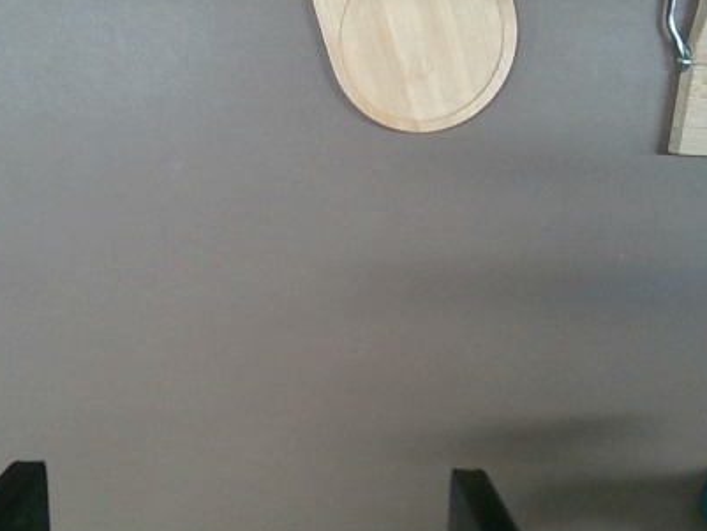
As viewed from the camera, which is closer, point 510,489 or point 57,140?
point 57,140

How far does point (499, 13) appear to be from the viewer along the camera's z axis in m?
0.497

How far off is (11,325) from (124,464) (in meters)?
0.154

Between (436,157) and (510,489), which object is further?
(510,489)

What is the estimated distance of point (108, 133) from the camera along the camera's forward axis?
0.510m

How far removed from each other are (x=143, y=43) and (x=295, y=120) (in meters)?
0.128

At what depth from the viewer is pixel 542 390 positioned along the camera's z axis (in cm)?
58.4

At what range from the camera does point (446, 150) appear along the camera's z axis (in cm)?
52.9

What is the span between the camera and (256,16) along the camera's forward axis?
1.628 feet

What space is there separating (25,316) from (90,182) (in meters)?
0.128

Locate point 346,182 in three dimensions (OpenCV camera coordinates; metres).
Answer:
(-0.006, -0.064, 0.531)

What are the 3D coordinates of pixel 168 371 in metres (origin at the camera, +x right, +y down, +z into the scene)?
(-0.155, 0.088, 0.562)

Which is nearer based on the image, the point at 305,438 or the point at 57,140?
the point at 57,140

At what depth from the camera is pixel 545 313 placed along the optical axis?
22.33 inches

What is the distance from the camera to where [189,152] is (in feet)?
1.699

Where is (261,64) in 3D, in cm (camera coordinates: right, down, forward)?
(-6.9, -15.1, 50.5)

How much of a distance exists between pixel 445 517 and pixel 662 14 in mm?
440

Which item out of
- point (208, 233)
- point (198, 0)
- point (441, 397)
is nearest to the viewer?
point (198, 0)

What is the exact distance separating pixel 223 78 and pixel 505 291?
0.911 feet

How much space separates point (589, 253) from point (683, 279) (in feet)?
0.260

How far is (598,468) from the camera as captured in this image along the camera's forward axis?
1.987 ft

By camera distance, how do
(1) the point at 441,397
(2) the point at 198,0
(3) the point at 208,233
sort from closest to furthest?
(2) the point at 198,0
(3) the point at 208,233
(1) the point at 441,397

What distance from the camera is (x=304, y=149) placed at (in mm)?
523
